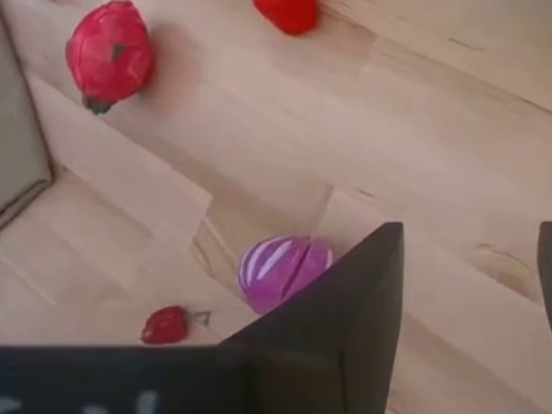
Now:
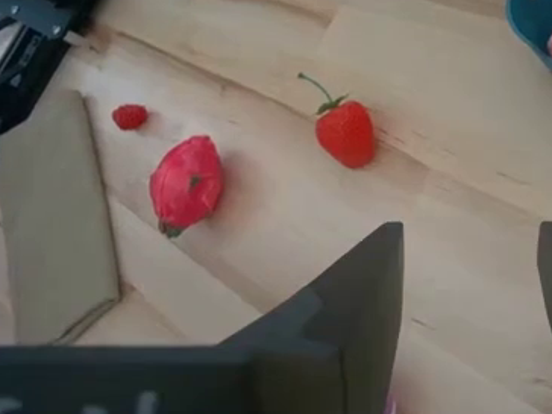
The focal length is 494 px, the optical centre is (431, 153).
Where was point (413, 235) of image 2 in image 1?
[360, 107]
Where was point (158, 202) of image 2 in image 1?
[78, 74]
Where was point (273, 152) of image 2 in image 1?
[206, 19]
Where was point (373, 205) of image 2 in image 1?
[317, 76]
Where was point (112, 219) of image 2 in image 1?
[34, 97]
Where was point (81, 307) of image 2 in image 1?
[11, 189]
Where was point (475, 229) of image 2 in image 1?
[425, 99]
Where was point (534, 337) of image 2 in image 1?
[483, 206]
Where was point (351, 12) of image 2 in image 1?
out of view
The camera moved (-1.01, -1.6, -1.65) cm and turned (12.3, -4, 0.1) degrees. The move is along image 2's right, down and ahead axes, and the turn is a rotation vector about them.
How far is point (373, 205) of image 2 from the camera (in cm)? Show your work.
In image 1: (317, 76)
Lens distortion: small
With the camera's turn undone = (317, 76) rotated by (-12.3, 4, -0.1) degrees = (354, 183)
Parallax in y = 183 − 205 = -22 px
Pixels from centre = 183 − 153 = 30 px
Depth = (focal length × move down − pixels from centre × move ahead) ÷ parallax = (494 × (-1.6) − 30 × (-1.65)) ÷ (-22) = (-790.4 − (-49.5)) ÷ (-22) = -740.9 ÷ (-22) = 33.7 cm
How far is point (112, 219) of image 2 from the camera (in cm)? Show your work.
In image 1: (34, 97)
Lens distortion: too large to triangulate
Estimated depth ≈ 42.8 cm
